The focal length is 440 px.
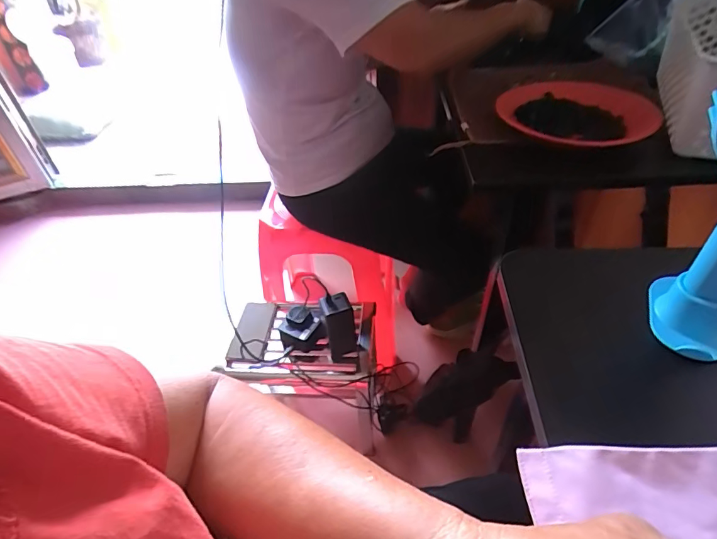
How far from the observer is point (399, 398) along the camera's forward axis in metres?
1.16

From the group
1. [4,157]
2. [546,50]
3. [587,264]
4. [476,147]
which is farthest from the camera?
[4,157]

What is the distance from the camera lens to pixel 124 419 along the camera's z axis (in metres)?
0.22

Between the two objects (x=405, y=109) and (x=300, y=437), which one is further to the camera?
(x=405, y=109)

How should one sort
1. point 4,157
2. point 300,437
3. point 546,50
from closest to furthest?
point 300,437 → point 546,50 → point 4,157

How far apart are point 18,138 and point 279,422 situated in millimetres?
1907

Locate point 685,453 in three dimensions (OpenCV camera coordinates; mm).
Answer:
(200, 113, 267)

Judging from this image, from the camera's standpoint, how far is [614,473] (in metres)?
0.26

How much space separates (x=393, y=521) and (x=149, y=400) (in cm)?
15.1

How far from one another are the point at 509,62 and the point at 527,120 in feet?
1.08

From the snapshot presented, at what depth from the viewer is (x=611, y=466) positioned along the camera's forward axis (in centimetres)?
26.3

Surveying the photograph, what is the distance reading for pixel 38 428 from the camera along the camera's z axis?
6.42 inches

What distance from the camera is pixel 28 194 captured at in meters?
1.82

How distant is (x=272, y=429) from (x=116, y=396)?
9.1 centimetres

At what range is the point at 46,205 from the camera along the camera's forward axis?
1.85 meters

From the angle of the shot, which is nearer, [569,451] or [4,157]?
[569,451]

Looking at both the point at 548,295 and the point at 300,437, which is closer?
the point at 300,437

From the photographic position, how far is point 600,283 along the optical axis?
1.423ft

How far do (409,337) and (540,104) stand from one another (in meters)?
0.84

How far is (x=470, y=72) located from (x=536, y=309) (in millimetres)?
548

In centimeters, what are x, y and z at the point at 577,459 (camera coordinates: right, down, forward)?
(13.2, 11.5, 26.5)

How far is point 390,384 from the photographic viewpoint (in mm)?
1149

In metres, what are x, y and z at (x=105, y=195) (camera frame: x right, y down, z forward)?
(-1.063, -0.311, 1.838)
